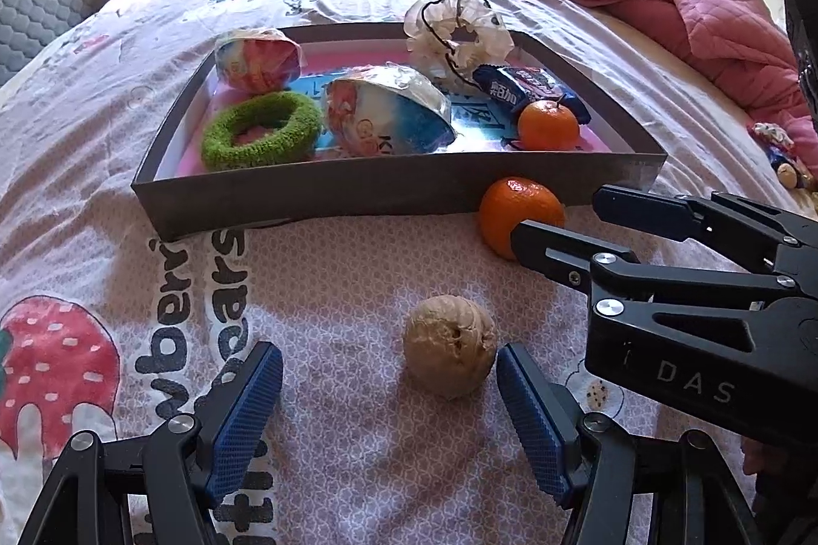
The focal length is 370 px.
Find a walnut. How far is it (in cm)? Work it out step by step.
Location: (451, 346)
Endpoints: (427, 391), (469, 300)
Span in pixels = sqrt((469 - 427)^2 + (391 - 300)^2) = 100 px
True span: about 3.3 cm
Depth = focal length * true span / span in pixels = 370 * 3.3 / 100 = 12.2 cm
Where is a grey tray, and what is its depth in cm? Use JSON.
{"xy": [339, 192], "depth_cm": 16.5}
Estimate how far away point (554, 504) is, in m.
0.100
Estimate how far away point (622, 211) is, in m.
0.158
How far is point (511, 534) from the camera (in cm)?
9.4
